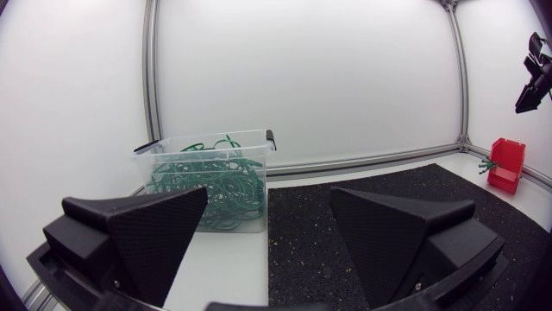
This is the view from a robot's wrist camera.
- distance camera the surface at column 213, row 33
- Approx. 22.1 inches.
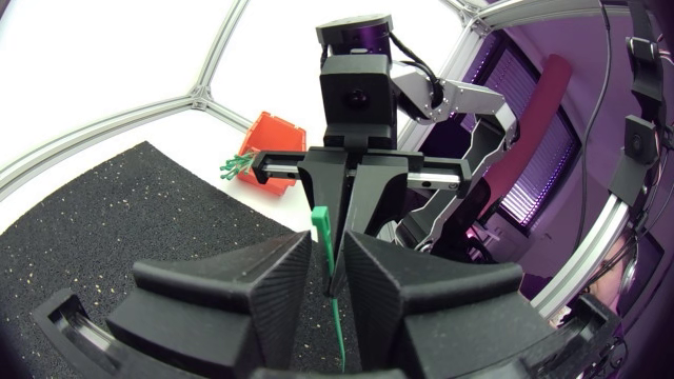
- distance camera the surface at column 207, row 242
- Approx. 13.3 inches.
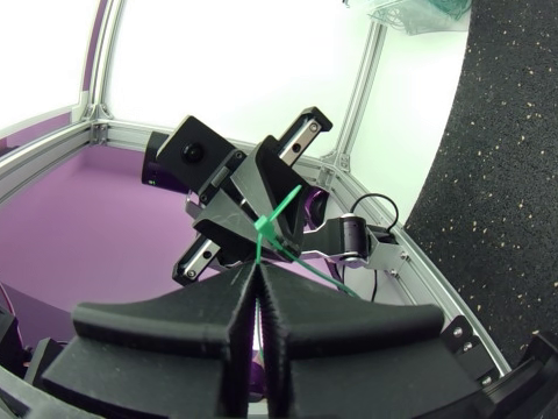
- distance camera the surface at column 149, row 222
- Approx. 79.7 inches.
